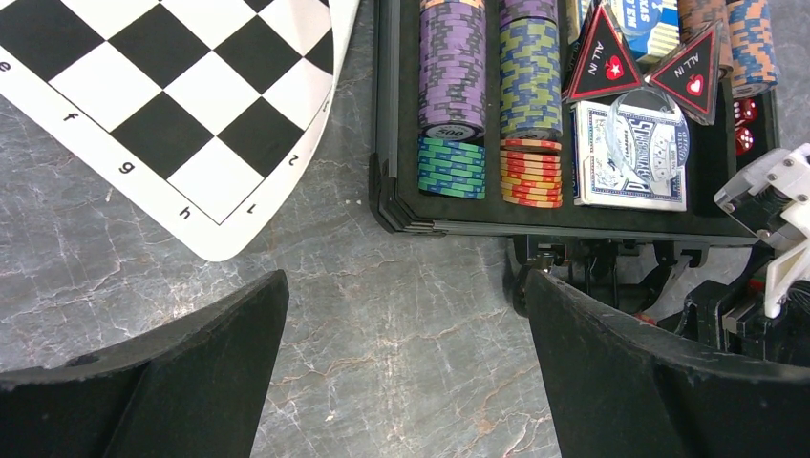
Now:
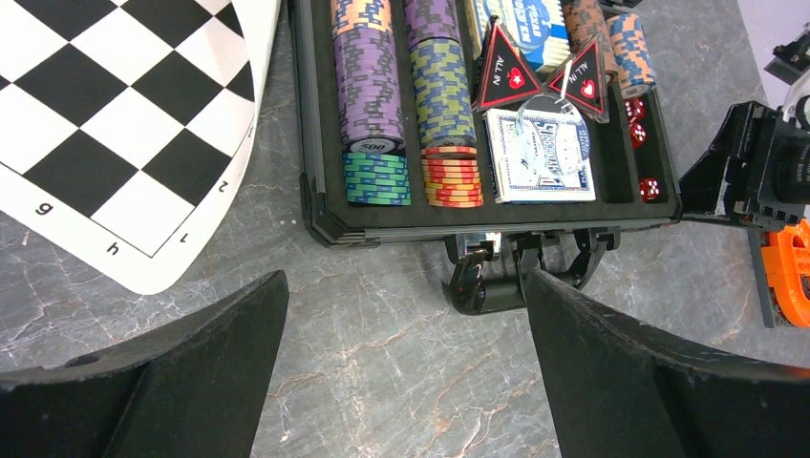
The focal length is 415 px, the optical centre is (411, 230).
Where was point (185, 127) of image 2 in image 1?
[261, 96]
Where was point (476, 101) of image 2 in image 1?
[566, 91]
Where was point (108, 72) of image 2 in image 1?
[193, 35]
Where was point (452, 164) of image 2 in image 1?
[533, 159]
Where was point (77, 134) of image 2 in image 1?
[161, 95]
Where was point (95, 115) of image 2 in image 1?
[178, 78]
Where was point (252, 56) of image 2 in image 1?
[335, 26]
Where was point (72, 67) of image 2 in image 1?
[160, 27]
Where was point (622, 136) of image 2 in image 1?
[725, 142]
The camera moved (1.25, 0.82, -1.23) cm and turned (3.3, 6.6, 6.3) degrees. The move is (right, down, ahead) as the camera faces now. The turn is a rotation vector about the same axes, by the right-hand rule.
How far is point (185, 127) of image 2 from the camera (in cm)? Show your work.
In image 1: (261, 96)
Lens distortion: small
With the camera's turn undone = (261, 96) rotated by (-3.3, -6.6, -6.3) degrees = (194, 136)
Shift in x = 194 − 185 = 9 px, too small to triangulate
Estimated depth ≈ 25.2 cm
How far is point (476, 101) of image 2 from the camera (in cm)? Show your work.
In image 1: (566, 91)
Lens distortion: small
With the camera's turn undone = (566, 91) rotated by (-3.3, -6.6, -6.3) degrees = (498, 108)
Shift in x = 498 − 476 = 22 px
Pixels from centre = 498 − 411 = 87 px
Depth = (focal length × move right − pixels from centre × move ahead) ÷ shift = (415 × 1.25 − 87 × (-1.23)) ÷ 22 = (518.75 − (-107.01)) ÷ 22 = 625.76 ÷ 22 = 28.4 cm
